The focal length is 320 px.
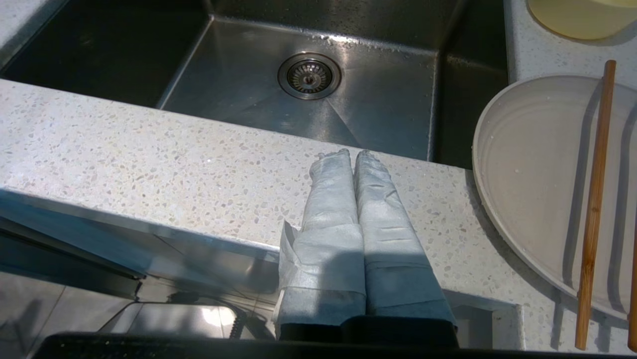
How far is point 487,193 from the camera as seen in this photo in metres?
0.233

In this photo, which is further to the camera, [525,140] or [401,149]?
[401,149]

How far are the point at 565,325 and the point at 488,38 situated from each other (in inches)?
12.88

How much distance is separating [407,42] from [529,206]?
45.7cm

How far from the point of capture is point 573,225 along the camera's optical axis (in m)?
0.237

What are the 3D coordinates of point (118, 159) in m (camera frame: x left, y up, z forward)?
(0.152, 0.016, 0.241)

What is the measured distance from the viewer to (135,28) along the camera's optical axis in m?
0.474

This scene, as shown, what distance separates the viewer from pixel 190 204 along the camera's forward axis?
0.741ft

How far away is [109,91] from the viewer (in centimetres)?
44.5

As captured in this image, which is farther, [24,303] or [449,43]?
[24,303]

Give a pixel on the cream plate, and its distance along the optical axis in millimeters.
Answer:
(537, 174), 254 millimeters

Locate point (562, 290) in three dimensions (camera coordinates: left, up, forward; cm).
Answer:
(-16.6, -7.5, 21.7)

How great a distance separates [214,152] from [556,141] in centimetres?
27.9

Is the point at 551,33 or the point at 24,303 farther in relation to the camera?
the point at 24,303

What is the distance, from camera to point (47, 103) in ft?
0.866

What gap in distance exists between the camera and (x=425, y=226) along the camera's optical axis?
23.6cm

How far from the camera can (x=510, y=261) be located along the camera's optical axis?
8.88 inches

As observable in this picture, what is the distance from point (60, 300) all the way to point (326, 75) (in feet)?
3.470
